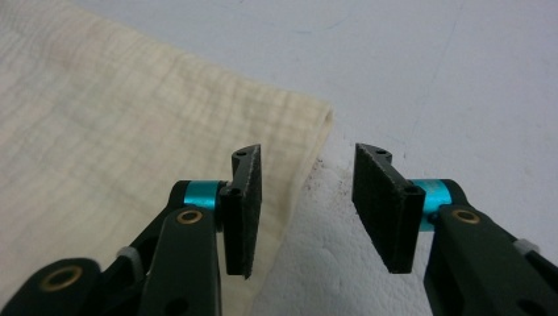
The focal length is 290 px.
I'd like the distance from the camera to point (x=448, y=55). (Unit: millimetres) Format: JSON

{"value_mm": 187}

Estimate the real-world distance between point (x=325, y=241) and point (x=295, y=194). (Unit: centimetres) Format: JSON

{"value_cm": 2.5}

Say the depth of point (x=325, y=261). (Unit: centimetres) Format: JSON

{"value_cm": 11.7}

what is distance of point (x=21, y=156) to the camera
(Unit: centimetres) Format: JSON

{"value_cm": 13.9}

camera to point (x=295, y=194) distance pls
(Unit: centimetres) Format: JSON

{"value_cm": 13.2}

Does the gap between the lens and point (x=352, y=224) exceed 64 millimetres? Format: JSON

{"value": true}

